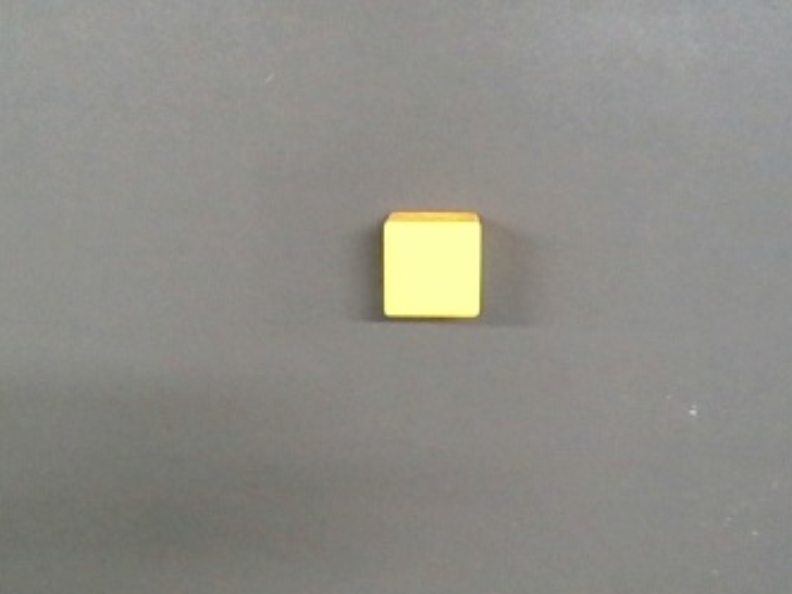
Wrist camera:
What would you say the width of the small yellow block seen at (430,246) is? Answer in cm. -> 5.0 centimetres
